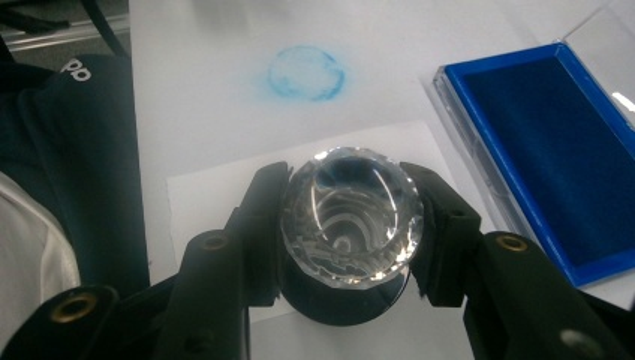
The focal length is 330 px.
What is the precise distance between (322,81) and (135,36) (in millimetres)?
131

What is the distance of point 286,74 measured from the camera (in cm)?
20.8

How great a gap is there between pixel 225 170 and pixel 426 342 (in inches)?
5.18

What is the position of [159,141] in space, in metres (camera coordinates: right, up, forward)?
(-0.090, 0.022, 0.185)

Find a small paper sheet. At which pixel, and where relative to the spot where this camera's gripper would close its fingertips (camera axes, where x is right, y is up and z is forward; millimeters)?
(208,195), offset (-66, -2, 60)

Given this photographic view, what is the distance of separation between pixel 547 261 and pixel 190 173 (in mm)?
163

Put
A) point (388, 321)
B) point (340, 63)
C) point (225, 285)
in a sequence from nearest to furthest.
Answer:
point (225, 285), point (388, 321), point (340, 63)

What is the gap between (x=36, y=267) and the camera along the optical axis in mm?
170

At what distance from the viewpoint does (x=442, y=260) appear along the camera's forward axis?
78 millimetres

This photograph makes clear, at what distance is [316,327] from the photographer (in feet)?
0.487

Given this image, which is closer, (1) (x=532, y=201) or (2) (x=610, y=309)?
(2) (x=610, y=309)

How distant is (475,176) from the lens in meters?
0.183

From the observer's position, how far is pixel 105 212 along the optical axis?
0.601ft

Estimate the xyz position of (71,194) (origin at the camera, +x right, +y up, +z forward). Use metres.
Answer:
(-0.145, -0.009, 0.191)

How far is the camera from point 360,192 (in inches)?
3.51

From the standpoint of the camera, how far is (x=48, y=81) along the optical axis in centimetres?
24.7

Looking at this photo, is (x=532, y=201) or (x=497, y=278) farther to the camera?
(x=532, y=201)

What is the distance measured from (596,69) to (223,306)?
27.9 centimetres
